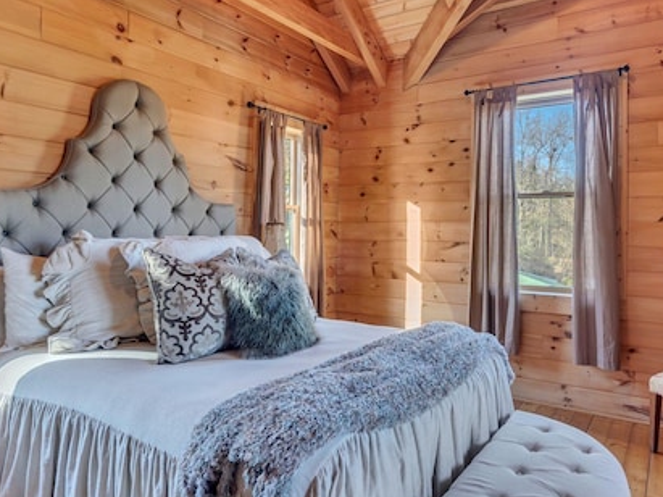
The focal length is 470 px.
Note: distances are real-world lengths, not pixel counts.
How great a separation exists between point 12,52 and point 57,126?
1.18 ft

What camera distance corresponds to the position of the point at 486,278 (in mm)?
3335

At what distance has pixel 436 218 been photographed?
375 centimetres

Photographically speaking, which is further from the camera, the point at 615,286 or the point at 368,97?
the point at 368,97

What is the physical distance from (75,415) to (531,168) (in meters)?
3.04

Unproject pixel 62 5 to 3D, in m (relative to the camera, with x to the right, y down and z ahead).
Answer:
(-1.33, -1.22, 2.53)

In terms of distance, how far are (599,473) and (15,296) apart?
232cm

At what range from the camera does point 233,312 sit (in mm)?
1984

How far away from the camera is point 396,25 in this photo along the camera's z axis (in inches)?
144

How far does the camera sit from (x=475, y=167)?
3.41 meters

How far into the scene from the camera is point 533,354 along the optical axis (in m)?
3.27

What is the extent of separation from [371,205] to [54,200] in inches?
93.7

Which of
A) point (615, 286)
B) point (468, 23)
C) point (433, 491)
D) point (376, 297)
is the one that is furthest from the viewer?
point (376, 297)

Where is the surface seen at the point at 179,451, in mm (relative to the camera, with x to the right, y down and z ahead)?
(-391, 536, 1320)

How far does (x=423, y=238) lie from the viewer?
12.5 ft

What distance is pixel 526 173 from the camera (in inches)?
130

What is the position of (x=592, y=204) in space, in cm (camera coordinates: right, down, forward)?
(172, -29, 287)

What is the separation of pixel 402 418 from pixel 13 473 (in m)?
1.35

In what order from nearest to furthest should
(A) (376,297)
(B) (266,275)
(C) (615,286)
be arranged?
(B) (266,275)
(C) (615,286)
(A) (376,297)

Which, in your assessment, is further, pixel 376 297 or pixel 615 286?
pixel 376 297

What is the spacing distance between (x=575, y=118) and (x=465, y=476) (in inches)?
98.7

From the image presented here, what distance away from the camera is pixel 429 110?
3.75m

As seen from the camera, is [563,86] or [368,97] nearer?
[563,86]
